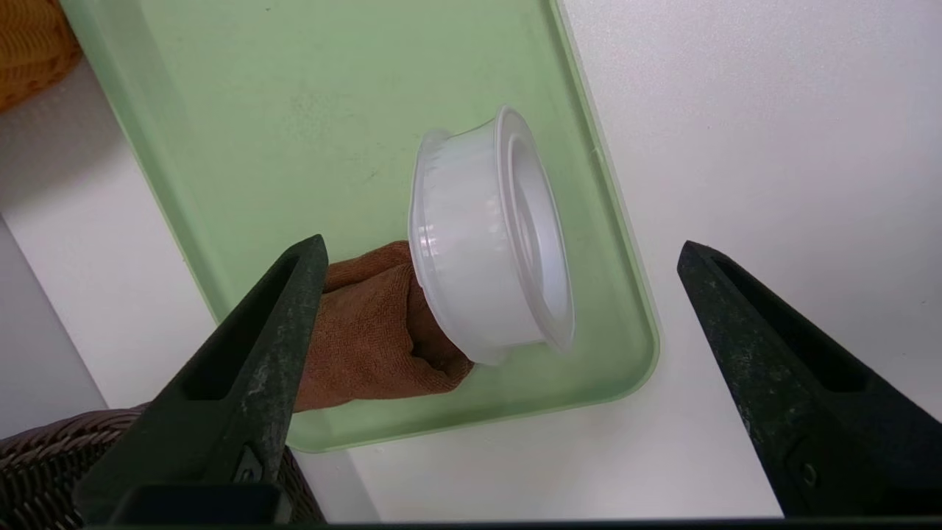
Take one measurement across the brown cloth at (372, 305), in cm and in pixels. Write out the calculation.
Real size ≈ 7.8 cm
Edge pixels: (366, 253), (385, 398)
Size in the image = √((385 - 366)² + (398 - 253)²) = 146 px
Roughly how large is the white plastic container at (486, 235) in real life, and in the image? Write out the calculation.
Real size ≈ 8.5 cm
Edge pixels: (459, 135), (514, 348)
Size in the image = √((514 - 459)² + (348 - 135)²) = 220 px
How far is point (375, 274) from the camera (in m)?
0.26
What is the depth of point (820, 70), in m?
0.20
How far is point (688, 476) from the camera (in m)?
0.28
